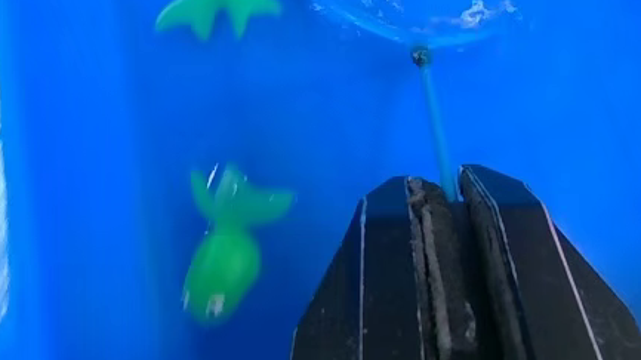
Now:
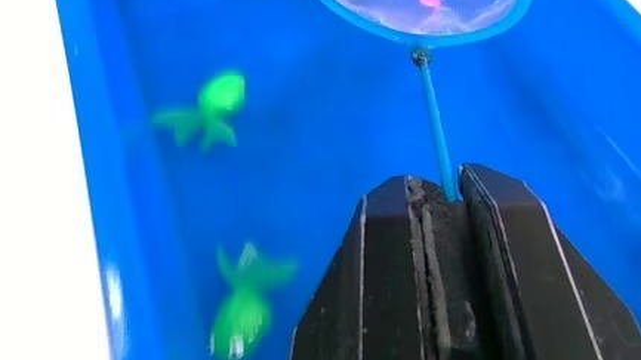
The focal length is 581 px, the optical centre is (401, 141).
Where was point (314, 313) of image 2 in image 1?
on the gripper
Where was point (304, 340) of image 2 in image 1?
on the gripper
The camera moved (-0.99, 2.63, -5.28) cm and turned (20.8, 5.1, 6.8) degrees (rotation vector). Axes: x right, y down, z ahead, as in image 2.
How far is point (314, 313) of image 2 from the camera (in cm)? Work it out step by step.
Match in image 1: it moves with the camera, so can't triangulate
Depth by eye ≈ 6.3 cm
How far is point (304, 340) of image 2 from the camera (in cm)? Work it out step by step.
Match in image 1: it moves with the camera, so can't triangulate
Depth by eye ≈ 6.1 cm
